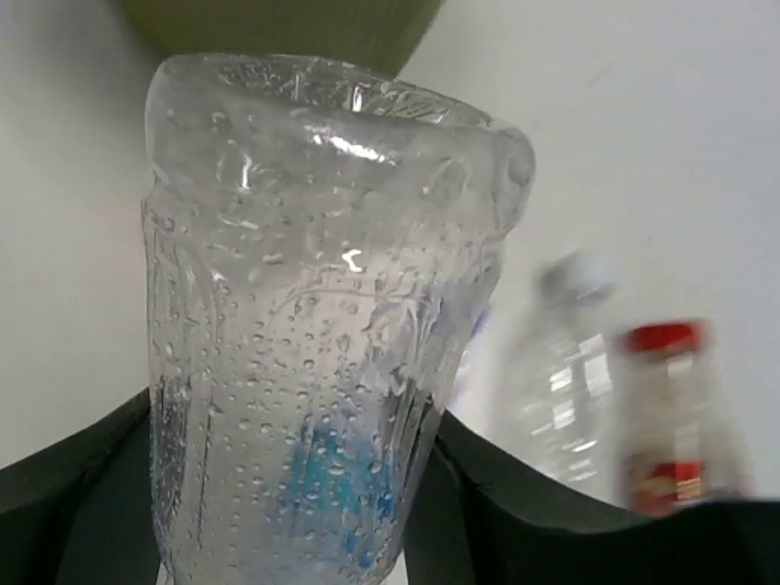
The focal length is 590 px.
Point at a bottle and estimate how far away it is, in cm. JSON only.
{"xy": [557, 383], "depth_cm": 39.3}
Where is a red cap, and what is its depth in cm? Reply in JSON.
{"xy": [684, 336], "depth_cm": 36.2}
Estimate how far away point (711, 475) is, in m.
0.34
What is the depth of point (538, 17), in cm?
41.3
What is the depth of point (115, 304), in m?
0.39
